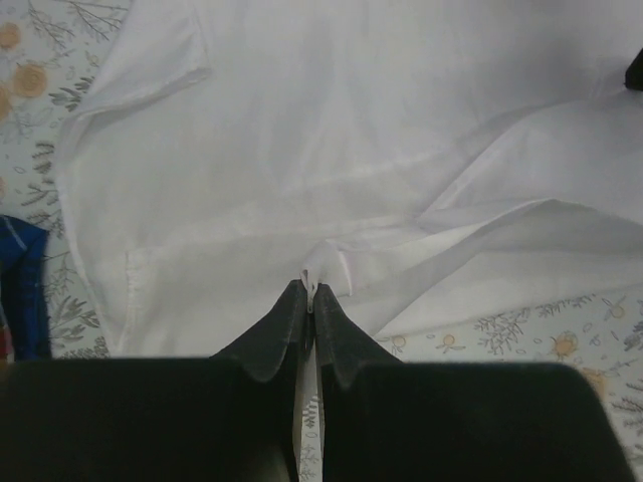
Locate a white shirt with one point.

(301, 151)

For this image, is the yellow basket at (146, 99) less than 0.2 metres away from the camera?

Not in view

